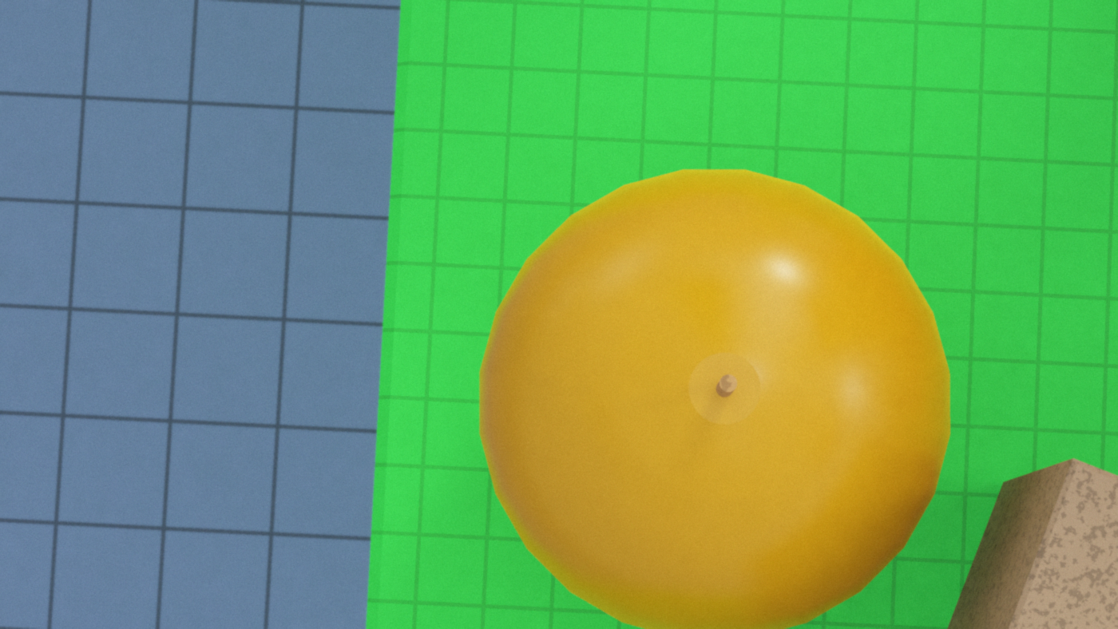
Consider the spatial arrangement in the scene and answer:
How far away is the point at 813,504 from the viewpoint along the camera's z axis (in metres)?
0.483

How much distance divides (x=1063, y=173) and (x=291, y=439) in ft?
2.429

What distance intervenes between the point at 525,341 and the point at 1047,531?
0.269 feet

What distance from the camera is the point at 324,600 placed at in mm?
1257

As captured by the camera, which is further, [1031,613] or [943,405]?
[943,405]

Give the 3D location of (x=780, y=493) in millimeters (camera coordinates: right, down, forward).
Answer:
(32, 26, 481)

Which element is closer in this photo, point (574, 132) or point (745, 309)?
point (745, 309)

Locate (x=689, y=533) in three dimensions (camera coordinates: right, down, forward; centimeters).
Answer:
(1.9, 3.2, 48.2)

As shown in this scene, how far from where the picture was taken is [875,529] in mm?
491

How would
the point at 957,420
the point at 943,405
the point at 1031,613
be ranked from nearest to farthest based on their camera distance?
the point at 1031,613 → the point at 943,405 → the point at 957,420

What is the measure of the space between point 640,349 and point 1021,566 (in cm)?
6.4

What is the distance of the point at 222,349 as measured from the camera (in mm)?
1266

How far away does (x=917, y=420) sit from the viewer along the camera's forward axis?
49.1cm

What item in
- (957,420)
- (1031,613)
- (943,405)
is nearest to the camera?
(1031,613)

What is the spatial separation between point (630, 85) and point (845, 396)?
3.54 inches

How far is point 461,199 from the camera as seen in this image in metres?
0.549

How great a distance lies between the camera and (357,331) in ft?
4.157

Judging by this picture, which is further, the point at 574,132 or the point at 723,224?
the point at 574,132

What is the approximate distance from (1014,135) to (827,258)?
7.4 centimetres

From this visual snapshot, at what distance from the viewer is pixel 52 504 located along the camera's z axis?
126.0 centimetres

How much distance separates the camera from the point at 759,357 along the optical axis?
1.574 ft

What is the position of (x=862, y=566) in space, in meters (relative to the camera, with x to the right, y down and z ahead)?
(0.045, 0.038, 0.495)

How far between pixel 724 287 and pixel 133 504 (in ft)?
2.636
